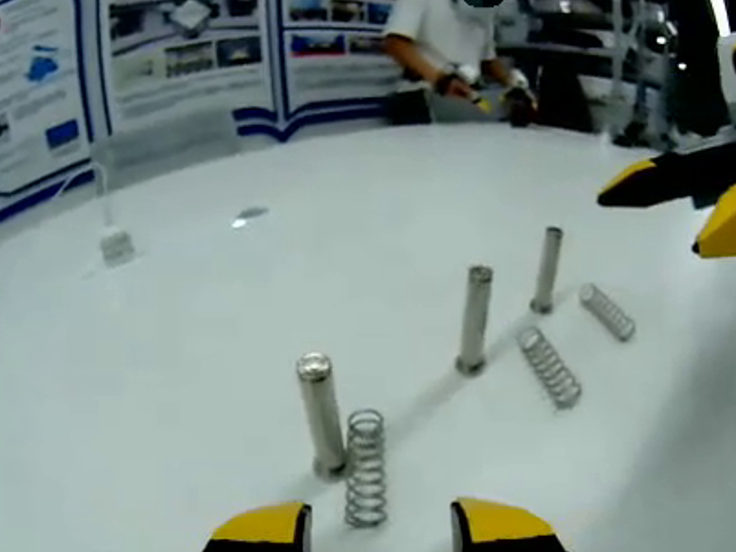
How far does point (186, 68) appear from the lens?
1.708 m

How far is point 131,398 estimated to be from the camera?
7.41 inches

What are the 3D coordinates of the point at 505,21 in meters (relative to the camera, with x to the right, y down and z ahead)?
(0.950, -1.848, 2.210)

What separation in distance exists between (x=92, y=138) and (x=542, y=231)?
207.4 cm

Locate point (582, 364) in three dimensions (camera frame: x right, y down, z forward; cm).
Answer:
(12.5, 4.8, 19.7)

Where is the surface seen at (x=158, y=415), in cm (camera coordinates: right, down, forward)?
(-11.3, 7.2, 17.7)

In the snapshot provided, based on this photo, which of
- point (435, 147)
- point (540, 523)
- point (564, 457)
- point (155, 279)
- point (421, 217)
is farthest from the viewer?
point (435, 147)

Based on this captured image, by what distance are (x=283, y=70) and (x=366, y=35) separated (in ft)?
2.135

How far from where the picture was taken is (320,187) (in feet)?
1.824

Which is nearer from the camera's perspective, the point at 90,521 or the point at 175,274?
the point at 90,521

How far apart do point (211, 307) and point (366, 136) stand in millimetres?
926

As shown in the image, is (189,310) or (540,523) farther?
(189,310)

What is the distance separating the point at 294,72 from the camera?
210.5 centimetres

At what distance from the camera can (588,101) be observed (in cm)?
193.9

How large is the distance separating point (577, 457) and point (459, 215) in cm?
31.6

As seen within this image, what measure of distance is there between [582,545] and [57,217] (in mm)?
1043

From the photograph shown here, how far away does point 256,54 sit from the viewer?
1.912 meters

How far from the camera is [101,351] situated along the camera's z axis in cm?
23.1

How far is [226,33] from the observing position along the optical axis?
1.754 metres

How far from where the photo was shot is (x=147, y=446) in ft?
0.520

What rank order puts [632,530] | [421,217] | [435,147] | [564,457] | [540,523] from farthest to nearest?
[435,147] → [421,217] → [564,457] → [632,530] → [540,523]

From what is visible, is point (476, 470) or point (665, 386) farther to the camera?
point (665, 386)

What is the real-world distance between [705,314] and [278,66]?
234.9 cm
